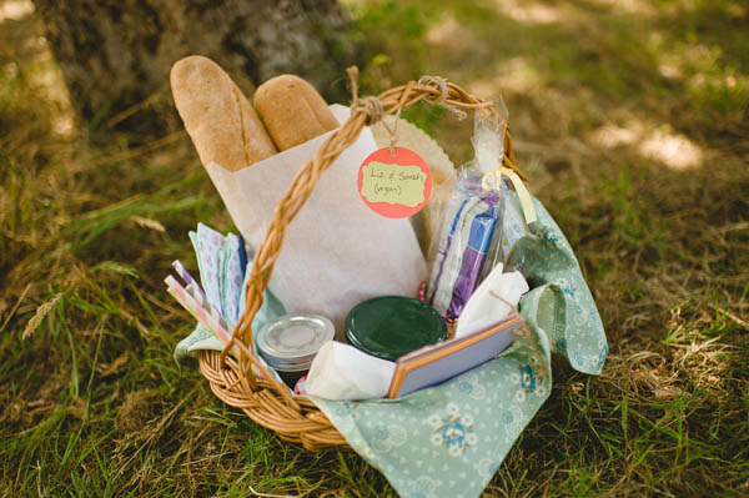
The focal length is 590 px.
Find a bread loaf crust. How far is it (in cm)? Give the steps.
Position in the image: (217, 115)
Edge pixels: (180, 60), (252, 162)
Span in the image = √((252 - 180)² + (162 - 60)²) = 125 px
Actual span ≈ 12.4 cm
Distance from the camera = focal length · actual span / span in the image = 590 · 12.4 / 125 = 58.5 cm
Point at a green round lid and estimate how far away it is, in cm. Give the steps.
Position in the image: (393, 326)
Edge pixels: (346, 327), (443, 325)
Span in the image = √((443 - 346)² + (327 - 325)²) = 97 px
Actual span ≈ 10.0 cm
Distance from the camera = focal length · actual span / span in the image = 590 · 10.0 / 97 = 60.8 cm
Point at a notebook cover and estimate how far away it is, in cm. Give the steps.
Position in the image: (451, 357)
Edge pixels: (390, 387), (523, 321)
Span in the image = √((523 - 390)² + (387 - 321)²) = 148 px
Actual span ≈ 12.6 cm
Distance from the camera = focal length · actual span / span in the image = 590 · 12.6 / 148 = 50.2 cm
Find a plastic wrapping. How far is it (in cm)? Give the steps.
Position in the image: (469, 222)
Edge pixels: (447, 317), (499, 100)
Span in the image = √((499 - 447)² + (317 - 100)²) = 223 px
Actual span ≈ 23.6 cm
Distance from the camera = focal length · actual span / span in the image = 590 · 23.6 / 223 = 62.4 cm
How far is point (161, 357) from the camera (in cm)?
70.9
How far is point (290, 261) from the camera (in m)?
0.622
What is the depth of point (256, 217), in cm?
60.4
